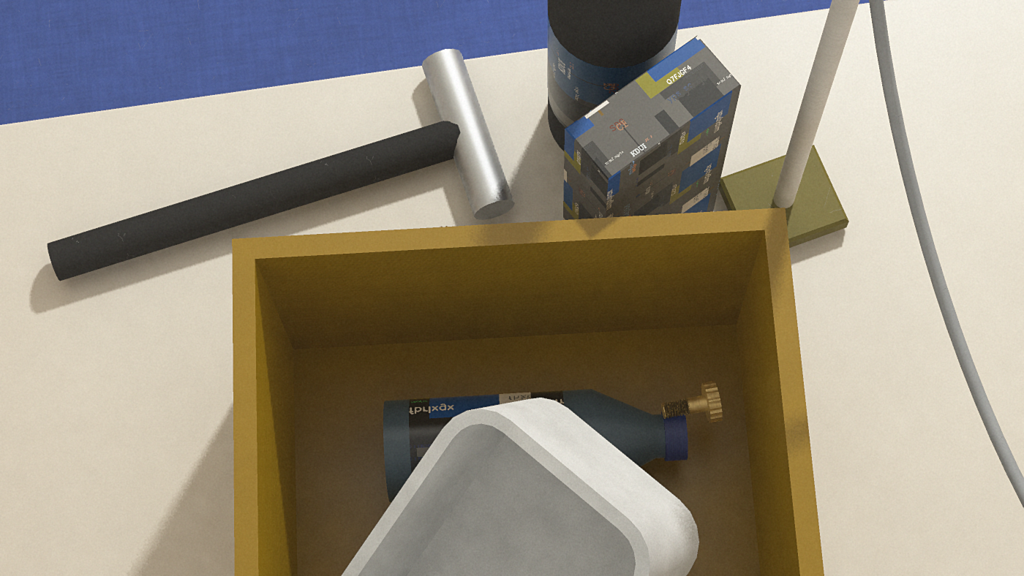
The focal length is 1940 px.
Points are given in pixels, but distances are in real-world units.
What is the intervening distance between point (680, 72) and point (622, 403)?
20.9 cm

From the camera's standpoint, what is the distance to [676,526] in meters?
0.99

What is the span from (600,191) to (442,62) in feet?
0.72

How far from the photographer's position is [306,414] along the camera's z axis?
1.19 meters

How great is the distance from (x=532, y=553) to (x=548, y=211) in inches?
10.63

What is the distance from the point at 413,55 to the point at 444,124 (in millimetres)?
1037

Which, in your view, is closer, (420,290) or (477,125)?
(420,290)

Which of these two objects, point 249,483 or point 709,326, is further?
point 709,326

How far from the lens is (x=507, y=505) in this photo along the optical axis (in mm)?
1050

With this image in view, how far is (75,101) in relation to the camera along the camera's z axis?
2240 millimetres

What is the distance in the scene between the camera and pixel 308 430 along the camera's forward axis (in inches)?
46.77

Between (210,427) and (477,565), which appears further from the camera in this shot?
(210,427)

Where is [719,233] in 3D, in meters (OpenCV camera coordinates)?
(0.112, -0.029, 1.049)

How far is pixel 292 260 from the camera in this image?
3.454 ft

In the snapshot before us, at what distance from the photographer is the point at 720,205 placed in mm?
1234

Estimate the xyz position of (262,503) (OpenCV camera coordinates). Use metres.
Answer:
(-0.131, 0.113, 1.021)

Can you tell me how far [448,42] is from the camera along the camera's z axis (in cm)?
225.6
